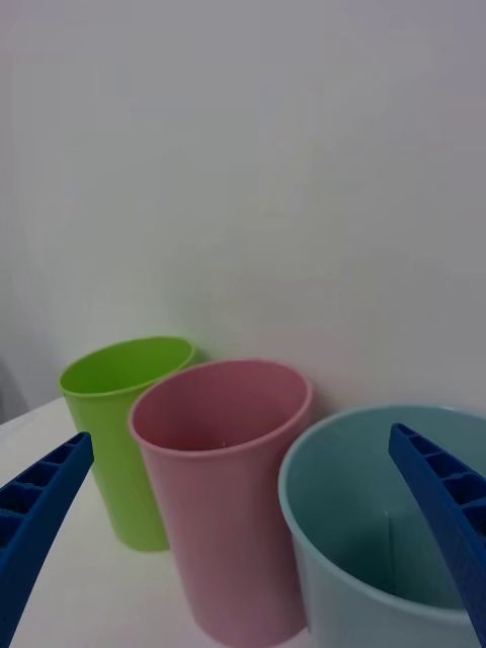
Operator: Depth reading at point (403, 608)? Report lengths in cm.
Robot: 17cm
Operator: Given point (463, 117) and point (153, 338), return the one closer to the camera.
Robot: Point (463, 117)
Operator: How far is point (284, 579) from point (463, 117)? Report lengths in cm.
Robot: 38cm
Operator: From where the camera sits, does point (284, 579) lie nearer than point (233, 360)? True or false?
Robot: True
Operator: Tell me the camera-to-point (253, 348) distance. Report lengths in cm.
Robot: 45cm
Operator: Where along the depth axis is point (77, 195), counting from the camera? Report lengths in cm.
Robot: 61cm
